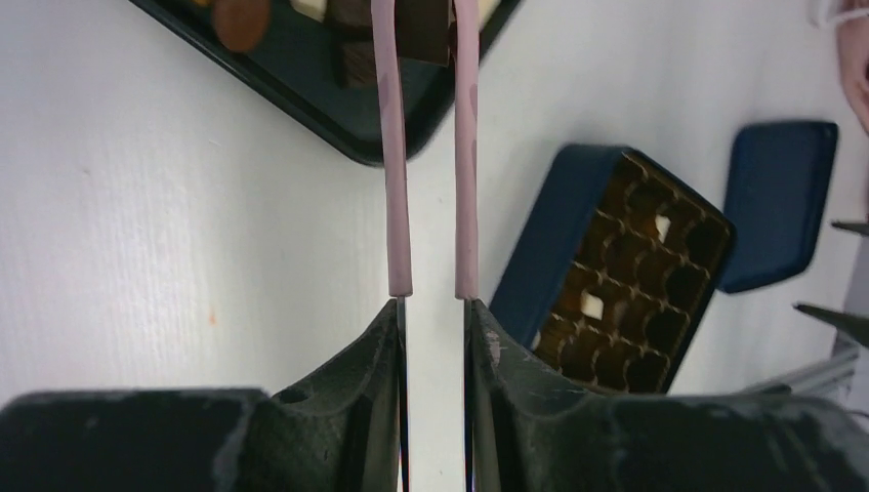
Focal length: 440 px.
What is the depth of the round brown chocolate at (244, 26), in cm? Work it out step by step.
Real span ~ 2.6 cm
Endpoints: (213, 26), (267, 26)
Apparent span = 267 - 213 = 54 px
Distance from the camera = focal length * real span / apparent span = 440 * 2.6 / 54 = 21.2 cm
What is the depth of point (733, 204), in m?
0.464
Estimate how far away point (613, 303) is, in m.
0.368
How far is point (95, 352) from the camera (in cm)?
24.7
